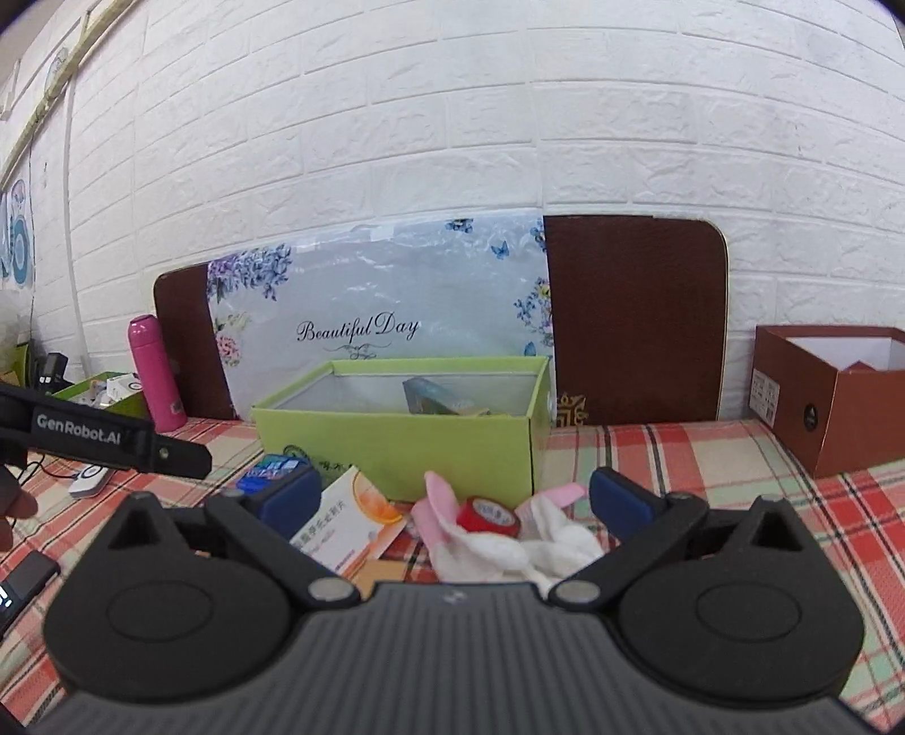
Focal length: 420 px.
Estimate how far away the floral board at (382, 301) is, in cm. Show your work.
Actual size ≈ 16.3 cm
Opposite edges: (368, 227), (394, 358)
Size in pixels = √((394 - 368)² + (358 - 227)²) = 134 px
Depth = focal length · actual size / size in pixels = 420 · 16.3 / 134 = 51.1 cm
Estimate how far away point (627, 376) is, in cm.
45.6
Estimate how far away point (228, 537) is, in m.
0.070
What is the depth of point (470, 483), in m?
0.338
